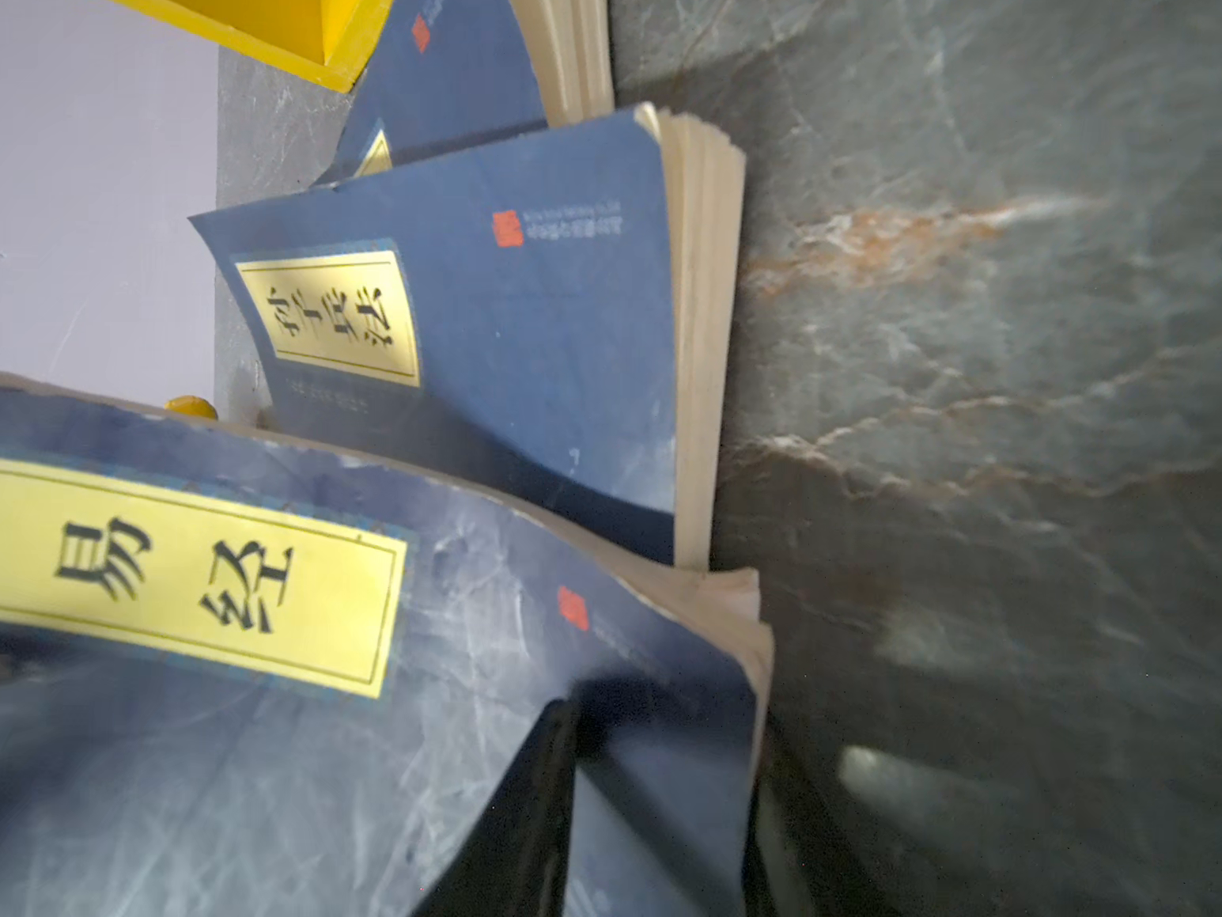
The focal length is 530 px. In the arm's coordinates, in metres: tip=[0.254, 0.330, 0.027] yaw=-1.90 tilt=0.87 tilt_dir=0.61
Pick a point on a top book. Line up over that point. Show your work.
Top book: at (215, 789)
Where the gripper would land: (647, 728)
Offset right in the picture ~ -0.061 m
Offset up in the picture ~ -0.012 m
Picture right, in the arm's axes = (cos(yaw), sin(yaw)) = (cos(-1.90), sin(-1.90)) = (-0.323, -0.946)
Picture up, in the arm's axes = (-sin(yaw), cos(yaw)) = (0.946, -0.323)
Move = offset right * picture right + offset up * picture up = -0.061 * (-0.323, -0.946) + (-0.012) * (0.946, -0.323) = (0.008, 0.062) m
Goal = tip + move = (0.254, 0.330) + (0.008, 0.062) = (0.262, 0.392) m
Distance to move = sqrt(0.008**2 + 0.062**2) = 0.063 m
Already lined up (within 0.02 m)? 0.063 >= 0.02, so no
